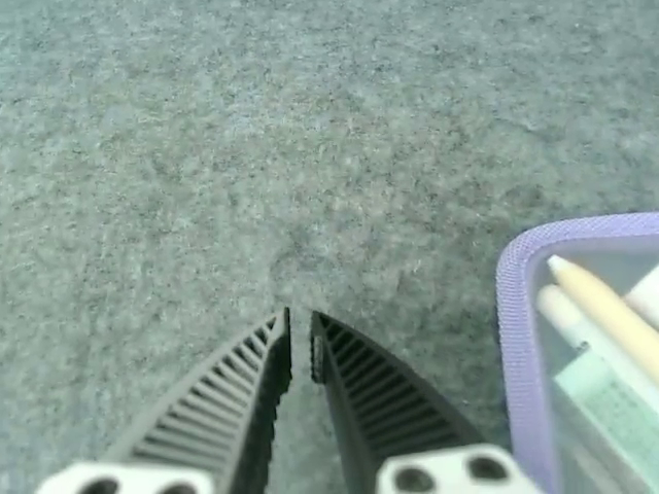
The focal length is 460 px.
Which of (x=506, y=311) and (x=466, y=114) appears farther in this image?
(x=466, y=114)

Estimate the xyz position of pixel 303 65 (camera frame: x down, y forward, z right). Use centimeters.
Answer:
(-8.7, 22.1, -1.2)

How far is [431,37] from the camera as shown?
0.224 m

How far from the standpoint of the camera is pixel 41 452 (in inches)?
5.98

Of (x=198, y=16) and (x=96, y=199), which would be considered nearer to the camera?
(x=96, y=199)

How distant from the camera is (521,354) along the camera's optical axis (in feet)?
0.479

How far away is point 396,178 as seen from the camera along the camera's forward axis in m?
0.190

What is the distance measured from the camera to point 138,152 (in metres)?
0.202

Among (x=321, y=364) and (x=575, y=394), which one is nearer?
(x=321, y=364)

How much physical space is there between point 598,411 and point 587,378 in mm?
10

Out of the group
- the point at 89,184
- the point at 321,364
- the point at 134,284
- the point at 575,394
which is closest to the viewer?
the point at 321,364

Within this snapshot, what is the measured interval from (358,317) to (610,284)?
90 millimetres

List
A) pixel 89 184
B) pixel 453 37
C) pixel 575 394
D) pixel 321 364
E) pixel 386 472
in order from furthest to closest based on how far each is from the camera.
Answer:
pixel 453 37 → pixel 89 184 → pixel 575 394 → pixel 321 364 → pixel 386 472

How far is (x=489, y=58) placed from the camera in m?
0.216

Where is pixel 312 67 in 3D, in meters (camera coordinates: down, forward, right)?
(-0.086, 0.220, -0.007)

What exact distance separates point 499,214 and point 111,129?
0.560 ft

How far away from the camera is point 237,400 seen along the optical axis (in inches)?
3.65

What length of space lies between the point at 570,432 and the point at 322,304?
0.090m

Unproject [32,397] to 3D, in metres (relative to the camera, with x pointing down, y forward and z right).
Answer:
(0.051, 0.160, -0.101)

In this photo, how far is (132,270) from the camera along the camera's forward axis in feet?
0.585

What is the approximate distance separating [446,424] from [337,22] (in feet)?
0.677

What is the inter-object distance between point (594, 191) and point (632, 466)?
0.099 metres

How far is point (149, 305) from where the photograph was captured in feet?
0.564
